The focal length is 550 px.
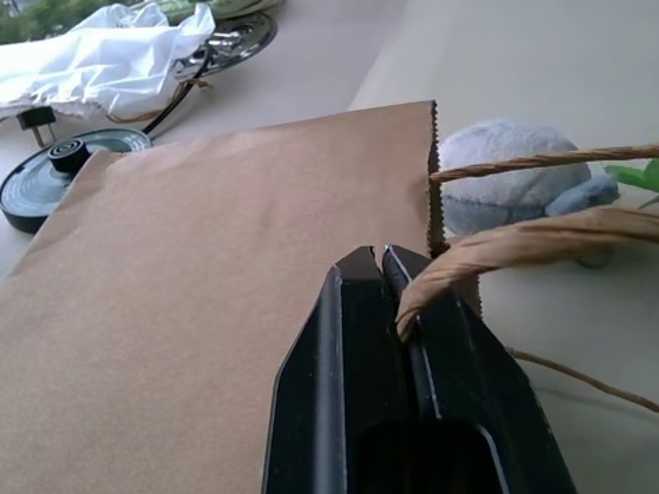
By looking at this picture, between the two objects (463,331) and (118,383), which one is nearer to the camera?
(463,331)

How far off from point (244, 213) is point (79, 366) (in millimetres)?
64

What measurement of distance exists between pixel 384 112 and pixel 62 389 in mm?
137

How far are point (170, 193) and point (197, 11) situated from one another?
16.78 inches

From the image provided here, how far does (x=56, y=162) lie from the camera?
1.353ft

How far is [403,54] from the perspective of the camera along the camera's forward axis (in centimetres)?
49.4

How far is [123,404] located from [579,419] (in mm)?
170

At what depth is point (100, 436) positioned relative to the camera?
0.125 metres

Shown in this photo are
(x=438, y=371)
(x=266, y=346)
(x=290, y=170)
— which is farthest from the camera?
(x=290, y=170)

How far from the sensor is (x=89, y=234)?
194mm

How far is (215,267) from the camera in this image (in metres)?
0.157

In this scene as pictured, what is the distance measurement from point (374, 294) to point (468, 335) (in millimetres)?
13

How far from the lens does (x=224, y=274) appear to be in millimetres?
154

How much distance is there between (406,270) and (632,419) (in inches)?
7.05

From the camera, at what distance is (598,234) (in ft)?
0.217

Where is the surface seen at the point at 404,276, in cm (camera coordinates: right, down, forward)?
(1.1, 0.4, 7.6)

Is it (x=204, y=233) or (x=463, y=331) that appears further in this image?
(x=204, y=233)

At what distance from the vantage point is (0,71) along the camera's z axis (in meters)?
0.537

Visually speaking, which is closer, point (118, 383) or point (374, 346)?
point (374, 346)

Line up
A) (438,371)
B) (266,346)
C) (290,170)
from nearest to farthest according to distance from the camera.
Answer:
1. (438,371)
2. (266,346)
3. (290,170)

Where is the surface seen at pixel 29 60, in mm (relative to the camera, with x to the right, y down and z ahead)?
(-292, -182, 525)

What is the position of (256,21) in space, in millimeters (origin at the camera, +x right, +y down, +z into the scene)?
(-83, -260, 621)

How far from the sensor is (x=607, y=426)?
0.207 meters
